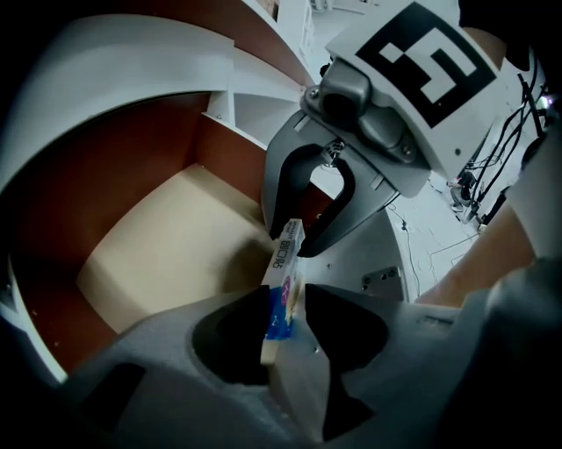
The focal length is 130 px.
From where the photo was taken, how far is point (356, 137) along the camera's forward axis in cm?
8.9

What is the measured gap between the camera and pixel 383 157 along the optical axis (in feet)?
0.28

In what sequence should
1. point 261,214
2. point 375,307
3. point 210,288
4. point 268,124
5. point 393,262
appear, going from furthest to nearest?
point 268,124 → point 261,214 → point 210,288 → point 393,262 → point 375,307

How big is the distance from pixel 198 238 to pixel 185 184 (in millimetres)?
101

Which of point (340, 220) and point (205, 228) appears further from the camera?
point (205, 228)

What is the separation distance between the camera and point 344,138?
94 millimetres

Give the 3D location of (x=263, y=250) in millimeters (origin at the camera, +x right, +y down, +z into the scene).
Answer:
(-35, 45, 208)

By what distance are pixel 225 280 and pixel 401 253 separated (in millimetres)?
196

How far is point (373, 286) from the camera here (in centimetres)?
9.2

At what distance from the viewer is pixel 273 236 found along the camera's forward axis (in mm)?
136

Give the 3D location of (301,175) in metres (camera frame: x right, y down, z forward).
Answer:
(0.017, -0.051, 0.139)

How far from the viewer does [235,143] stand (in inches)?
6.80

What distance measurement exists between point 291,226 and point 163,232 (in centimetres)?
17.0

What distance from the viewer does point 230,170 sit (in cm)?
21.0

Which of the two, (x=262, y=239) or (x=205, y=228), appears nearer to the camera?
(x=205, y=228)

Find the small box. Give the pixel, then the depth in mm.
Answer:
(287, 264), 113 mm

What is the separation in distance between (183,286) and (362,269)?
198 millimetres

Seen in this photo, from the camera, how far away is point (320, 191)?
0.633 ft

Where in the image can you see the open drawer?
(159, 255)
